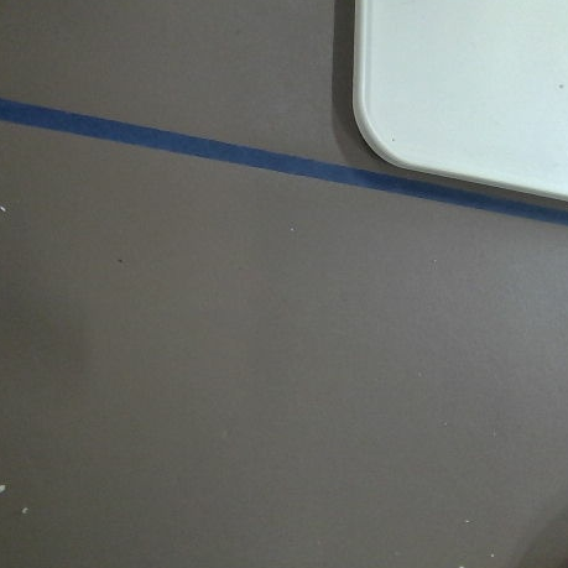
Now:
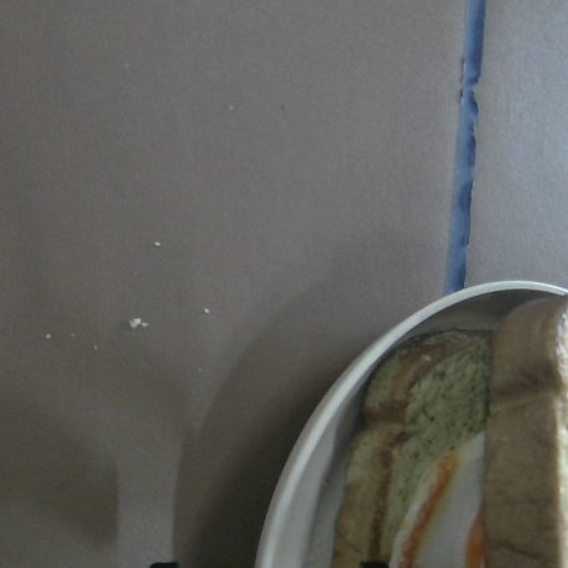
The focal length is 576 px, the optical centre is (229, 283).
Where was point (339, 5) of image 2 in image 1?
[542, 359]
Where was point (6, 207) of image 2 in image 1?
[403, 515]
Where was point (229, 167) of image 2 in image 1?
[497, 468]
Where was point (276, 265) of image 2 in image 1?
[524, 520]
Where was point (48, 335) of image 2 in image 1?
out of view
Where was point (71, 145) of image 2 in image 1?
[427, 475]
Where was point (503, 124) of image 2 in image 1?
out of view
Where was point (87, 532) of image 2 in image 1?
out of view
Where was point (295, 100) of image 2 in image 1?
[525, 421]
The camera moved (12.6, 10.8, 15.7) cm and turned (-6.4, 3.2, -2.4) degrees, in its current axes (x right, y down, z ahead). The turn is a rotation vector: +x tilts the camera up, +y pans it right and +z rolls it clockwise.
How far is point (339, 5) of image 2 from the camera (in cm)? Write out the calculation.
In image 1: (542, 359)
Lens distortion: small
Corrected for the turn = (542, 359) rotated by (6.4, -3.2, 2.4) degrees = (497, 305)
Disparity in y = 305 - 5 = 300 px
Pixels from centre = 305 - 283 = 22 px
Depth = (focal length × move down - pixels from centre × move ahead) / disparity = (576 × 10.8 - 22 × 15.7) / 300 = (6220.8 - 345.4) / 300 = 5875.4 / 300 = 19.6 cm
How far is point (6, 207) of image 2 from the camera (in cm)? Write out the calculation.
In image 1: (403, 515)
Lens distortion: small
Corrected for the turn = (403, 515) rotated by (6.4, -3.2, 2.4) degrees = (355, 446)
Disparity in x = 355 - 6 = 349 px
Pixels from centre = 355 - 229 = 126 px
Depth = (focal length × move right - pixels from centre × move ahead) / disparity = (576 × 12.6 - 126 × 15.7) / 349 = (7257.6 - 1978.2) / 349 = 5279.4 / 349 = 15.1 cm
